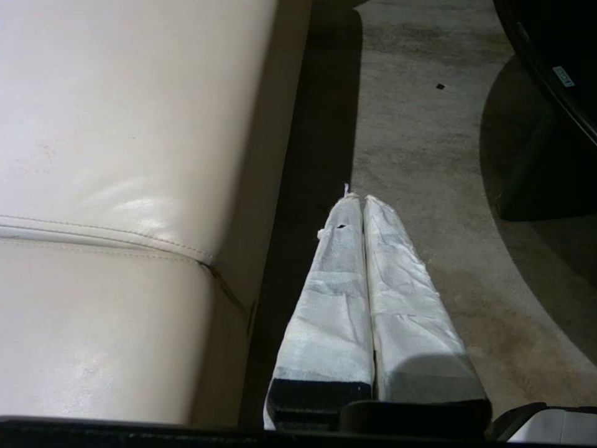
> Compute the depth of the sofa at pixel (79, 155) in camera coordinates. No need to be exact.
Somewhere near 346 mm.
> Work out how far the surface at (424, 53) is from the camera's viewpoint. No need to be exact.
That's 979 mm.
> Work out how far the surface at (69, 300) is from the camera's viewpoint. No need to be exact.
293 mm, roughly.
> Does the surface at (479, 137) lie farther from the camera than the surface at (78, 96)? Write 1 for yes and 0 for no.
1
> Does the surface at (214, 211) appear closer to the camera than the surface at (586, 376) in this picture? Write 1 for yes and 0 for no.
1
